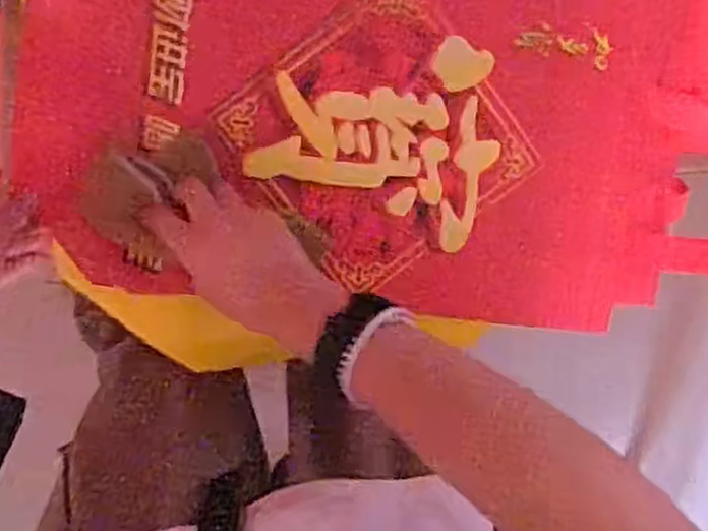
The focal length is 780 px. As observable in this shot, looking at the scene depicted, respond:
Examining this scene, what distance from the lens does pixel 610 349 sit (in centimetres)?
132.1

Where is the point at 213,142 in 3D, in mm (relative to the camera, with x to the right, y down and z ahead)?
(-103, -92, 573)

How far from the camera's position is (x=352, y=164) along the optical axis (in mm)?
588

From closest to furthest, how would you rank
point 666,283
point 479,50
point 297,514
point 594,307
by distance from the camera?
point 297,514
point 479,50
point 594,307
point 666,283

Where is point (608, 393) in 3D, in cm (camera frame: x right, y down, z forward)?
(42.7, 20.6, 134.1)

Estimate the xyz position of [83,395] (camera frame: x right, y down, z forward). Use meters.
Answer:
(-0.279, 0.129, 0.844)

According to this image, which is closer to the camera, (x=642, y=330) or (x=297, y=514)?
(x=297, y=514)

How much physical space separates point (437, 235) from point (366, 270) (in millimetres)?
61

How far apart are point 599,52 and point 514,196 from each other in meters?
0.127

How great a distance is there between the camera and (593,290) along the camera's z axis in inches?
24.77

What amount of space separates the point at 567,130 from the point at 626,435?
0.924 m

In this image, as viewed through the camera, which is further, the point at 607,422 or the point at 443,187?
the point at 607,422

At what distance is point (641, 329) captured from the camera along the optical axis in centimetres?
133.0

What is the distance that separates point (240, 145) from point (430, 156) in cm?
14.3

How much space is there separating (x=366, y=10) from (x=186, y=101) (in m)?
0.147

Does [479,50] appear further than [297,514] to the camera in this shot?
Yes

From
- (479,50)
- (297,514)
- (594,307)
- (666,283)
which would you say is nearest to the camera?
(297,514)

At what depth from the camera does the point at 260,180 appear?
58.5cm

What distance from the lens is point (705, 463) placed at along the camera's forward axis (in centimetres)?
153.8

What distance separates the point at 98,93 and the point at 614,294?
1.393 feet

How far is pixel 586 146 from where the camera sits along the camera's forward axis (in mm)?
589

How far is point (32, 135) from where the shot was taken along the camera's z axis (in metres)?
0.558

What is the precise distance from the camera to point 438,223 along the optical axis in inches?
23.78
